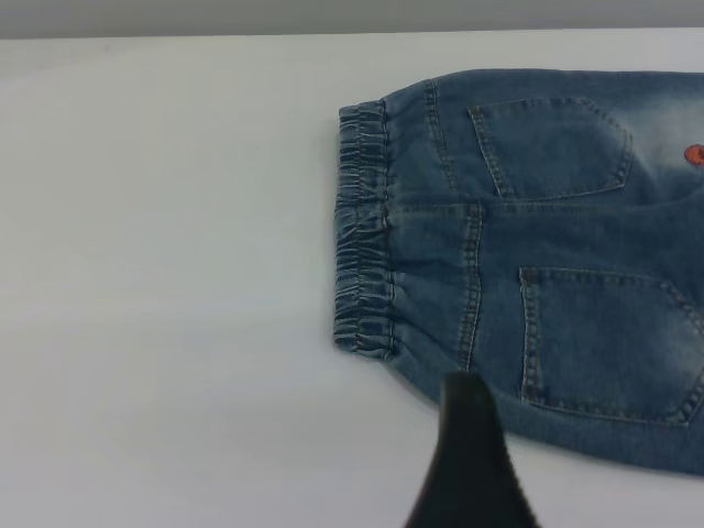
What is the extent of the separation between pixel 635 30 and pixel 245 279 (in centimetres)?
51.0

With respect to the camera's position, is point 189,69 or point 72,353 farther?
point 189,69

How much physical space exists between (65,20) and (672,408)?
27.20 inches

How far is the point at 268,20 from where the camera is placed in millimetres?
754

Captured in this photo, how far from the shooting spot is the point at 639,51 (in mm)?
714

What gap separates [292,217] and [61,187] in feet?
0.665

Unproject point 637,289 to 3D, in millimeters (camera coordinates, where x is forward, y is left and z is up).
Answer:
(514, -210, -14)

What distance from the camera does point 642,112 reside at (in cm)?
63.0

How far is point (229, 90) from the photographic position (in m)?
0.666

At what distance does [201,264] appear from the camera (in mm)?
542

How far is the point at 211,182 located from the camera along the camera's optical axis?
594 mm

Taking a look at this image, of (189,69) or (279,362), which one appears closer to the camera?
(279,362)

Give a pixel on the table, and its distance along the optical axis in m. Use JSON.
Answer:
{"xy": [165, 275], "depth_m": 0.536}

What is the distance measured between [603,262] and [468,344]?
0.132 meters

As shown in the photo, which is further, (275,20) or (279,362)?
(275,20)

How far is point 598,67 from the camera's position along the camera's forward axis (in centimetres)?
69.8

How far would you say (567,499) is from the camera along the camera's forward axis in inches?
17.45

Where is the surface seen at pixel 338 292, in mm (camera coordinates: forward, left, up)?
(507, 16, -15)
